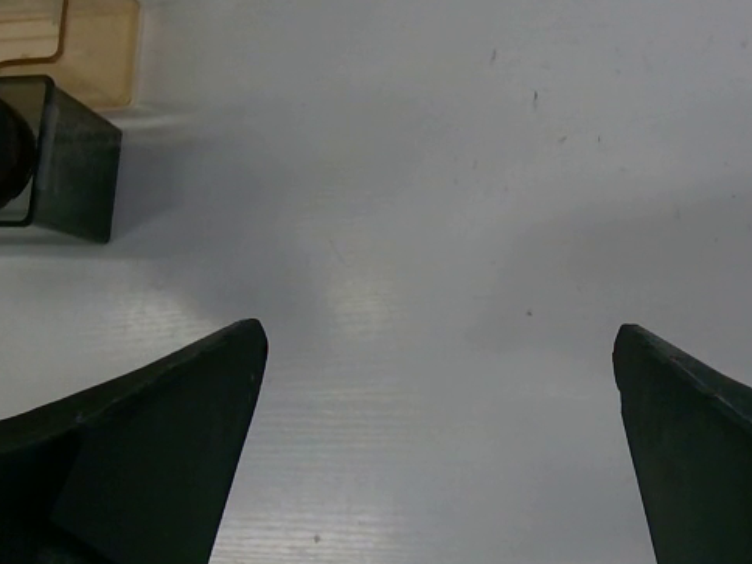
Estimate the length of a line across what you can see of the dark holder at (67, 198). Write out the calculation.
True span ≈ 7.4 cm
Edges: (39, 226), (55, 84)
Apparent span = sqrt((55 - 39)^2 + (226 - 84)^2) = 143 px
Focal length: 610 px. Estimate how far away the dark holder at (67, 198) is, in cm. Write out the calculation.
Distance from the camera = focal length * true span / apparent span = 610 * 7.4 / 143 = 31.6 cm
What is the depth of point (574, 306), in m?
0.33
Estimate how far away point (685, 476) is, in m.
0.10
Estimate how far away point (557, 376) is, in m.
0.32
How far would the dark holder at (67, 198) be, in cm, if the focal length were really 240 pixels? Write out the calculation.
Distance from the camera = focal length * true span / apparent span = 240 * 7.4 / 143 = 12.4 cm
